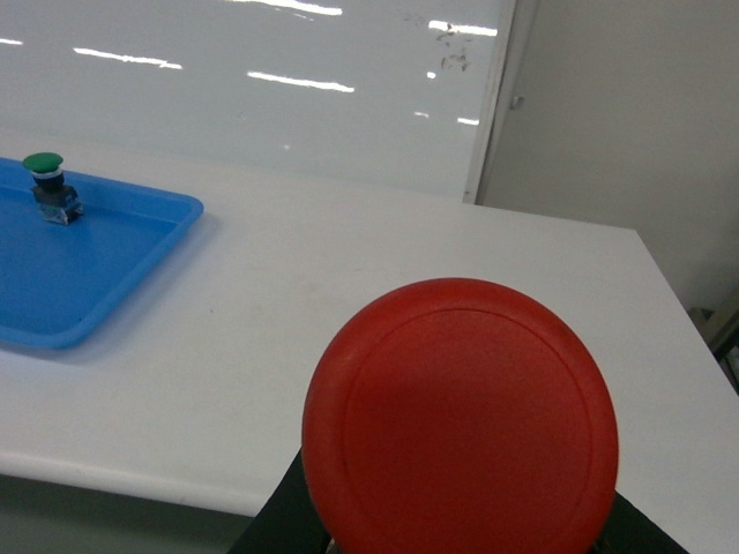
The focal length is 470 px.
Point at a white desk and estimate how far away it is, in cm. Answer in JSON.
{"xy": [346, 289], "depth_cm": 51.5}
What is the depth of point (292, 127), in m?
0.685
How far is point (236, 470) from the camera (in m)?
0.340
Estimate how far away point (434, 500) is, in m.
0.062
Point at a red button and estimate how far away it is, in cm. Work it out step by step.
Position in the image: (461, 421)
Endpoints: (303, 416), (614, 416)
Apparent size = 614 - 303 = 311 px
Physical size ~ 4.3 cm
Depth = focal length * physical size / apparent size = 470 * 4.3 / 311 = 6.5 cm
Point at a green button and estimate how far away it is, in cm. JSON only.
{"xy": [49, 185], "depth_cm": 50.0}
